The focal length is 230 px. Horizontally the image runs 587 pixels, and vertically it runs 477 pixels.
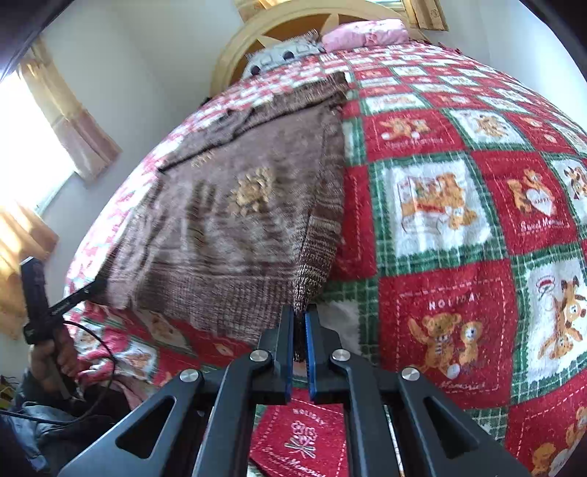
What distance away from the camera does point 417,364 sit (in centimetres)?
10.7

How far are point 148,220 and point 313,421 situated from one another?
1.098ft

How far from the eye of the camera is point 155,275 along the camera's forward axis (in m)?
0.196

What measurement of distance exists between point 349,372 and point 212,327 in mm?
128

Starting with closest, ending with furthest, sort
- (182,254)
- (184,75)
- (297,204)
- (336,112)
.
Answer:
(297,204), (182,254), (336,112), (184,75)

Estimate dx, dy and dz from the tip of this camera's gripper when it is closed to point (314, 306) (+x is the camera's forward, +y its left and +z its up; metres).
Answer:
(-0.010, -0.009, 0.007)

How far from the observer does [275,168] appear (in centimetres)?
20.5

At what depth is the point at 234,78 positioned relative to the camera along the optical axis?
1.465 meters

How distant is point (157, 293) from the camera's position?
192mm

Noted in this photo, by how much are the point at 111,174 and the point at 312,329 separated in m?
1.857

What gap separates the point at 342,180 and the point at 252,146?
0.529ft

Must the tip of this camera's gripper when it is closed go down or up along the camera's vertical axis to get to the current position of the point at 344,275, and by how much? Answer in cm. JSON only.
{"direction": "up", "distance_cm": 2.2}

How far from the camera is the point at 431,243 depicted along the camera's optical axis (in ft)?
0.411

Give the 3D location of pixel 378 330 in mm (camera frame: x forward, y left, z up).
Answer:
(122, -49, -46)

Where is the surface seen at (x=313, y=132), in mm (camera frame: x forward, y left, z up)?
(218, -19, 129)

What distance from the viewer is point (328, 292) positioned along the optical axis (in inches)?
5.57

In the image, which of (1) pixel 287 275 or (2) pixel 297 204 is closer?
(1) pixel 287 275

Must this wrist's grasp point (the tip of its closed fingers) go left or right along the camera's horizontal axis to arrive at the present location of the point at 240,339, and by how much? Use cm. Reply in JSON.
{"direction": "left", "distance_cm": 4.3}

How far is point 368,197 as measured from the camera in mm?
160

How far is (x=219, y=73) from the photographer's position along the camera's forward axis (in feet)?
4.686

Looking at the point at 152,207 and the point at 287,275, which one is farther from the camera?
the point at 152,207

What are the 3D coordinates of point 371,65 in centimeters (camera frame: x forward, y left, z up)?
(46.0, -22.2, 54.7)

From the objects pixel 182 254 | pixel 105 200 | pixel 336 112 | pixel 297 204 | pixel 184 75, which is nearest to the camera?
pixel 297 204

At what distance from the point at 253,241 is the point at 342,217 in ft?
0.228

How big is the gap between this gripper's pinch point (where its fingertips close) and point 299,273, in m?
0.024

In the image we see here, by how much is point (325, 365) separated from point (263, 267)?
0.092m

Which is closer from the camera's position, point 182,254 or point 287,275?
point 287,275
